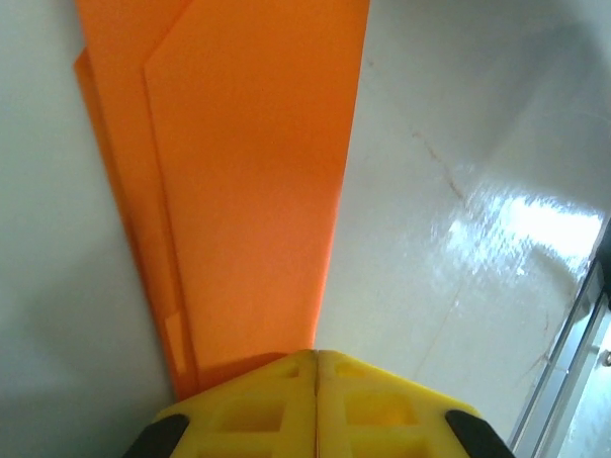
Distance of the spot at pixel <231, 358> from the lens? Answer in metres.
From where the picture was taken, the spot at pixel <231, 358> is about 0.081 meters away.

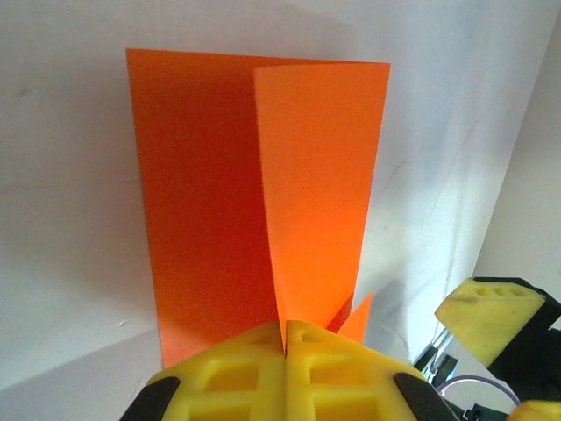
Distance of the spot at pixel <297, 39> from the lens? Answer in metres.
From where the picture was taken, the spot at pixel <297, 39> is about 0.117 meters away.

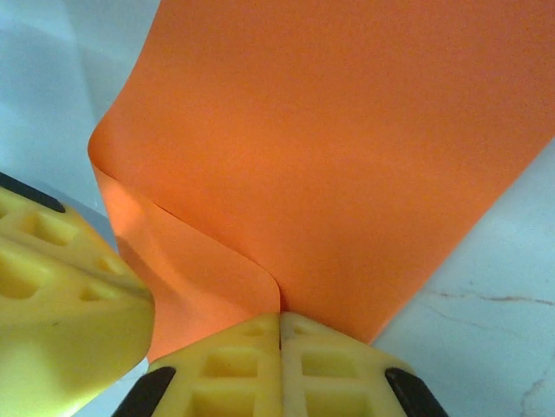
Distance of the spot at pixel <446, 115> from the lens? Answer in metres.
From where the picture was taken, the spot at pixel <446, 115> is about 0.070 meters away.

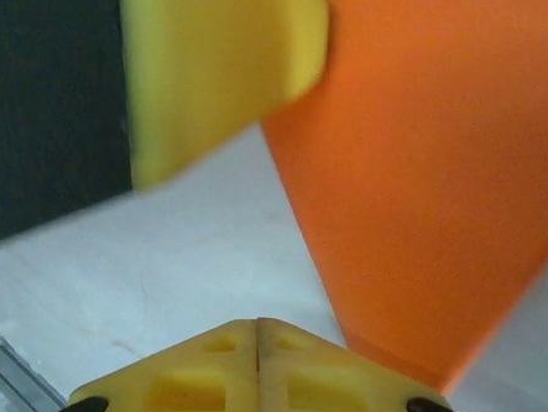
Distance of the spot at pixel <0, 319> from the lens? Answer in metres.
From where the picture was taken, the spot at pixel <0, 319> is about 0.246 meters away.

